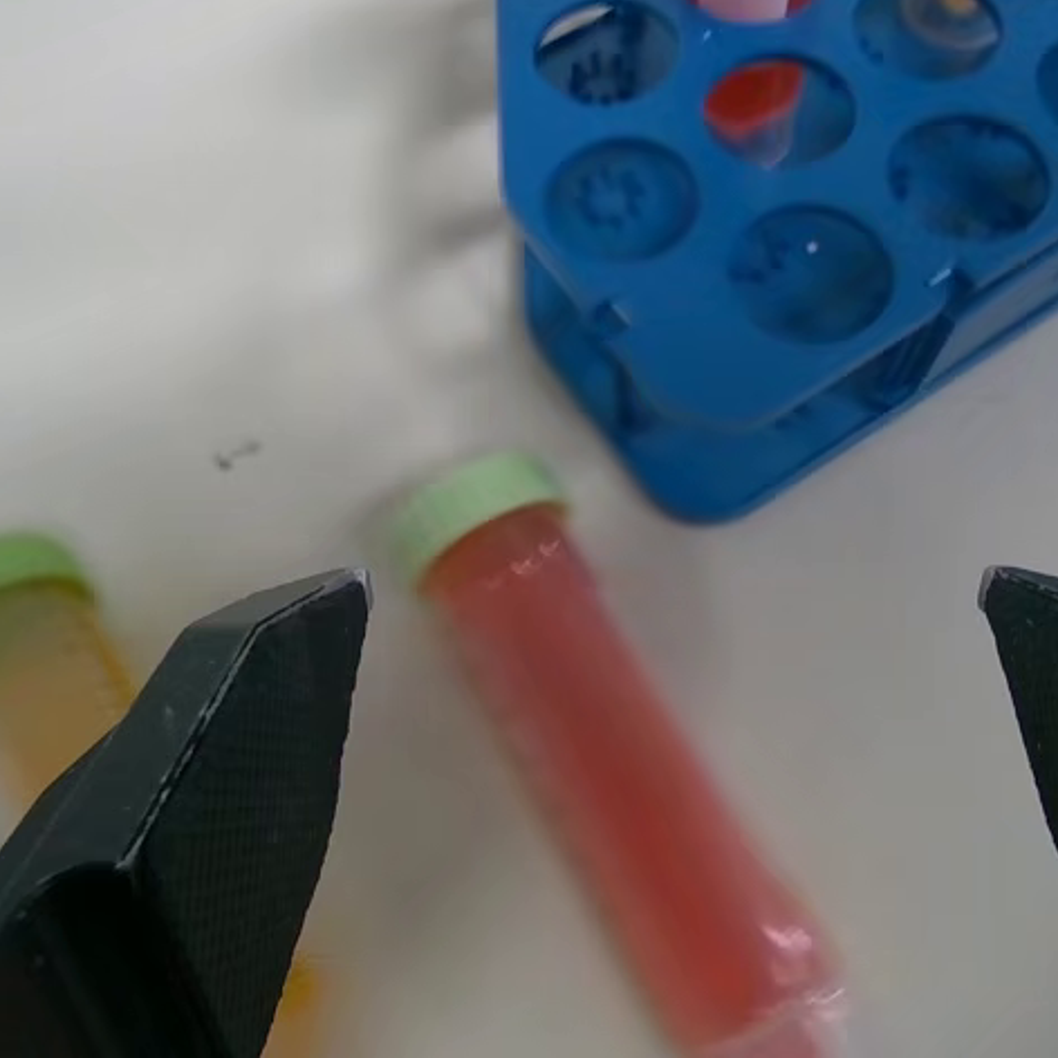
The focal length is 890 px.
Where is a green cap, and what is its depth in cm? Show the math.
Location: (498, 485)
Opposite edges: (393, 549), (545, 467)
Apparent span = sqrt((545 - 393)^2 + (549 - 467)^2) = 173 px
True span: about 3.1 cm
Distance = focal length * true span / apparent span = 890 * 3.1 / 173 = 15.9 cm
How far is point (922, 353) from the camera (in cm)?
16.8
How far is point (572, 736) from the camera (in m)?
0.142
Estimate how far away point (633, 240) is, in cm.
15.6
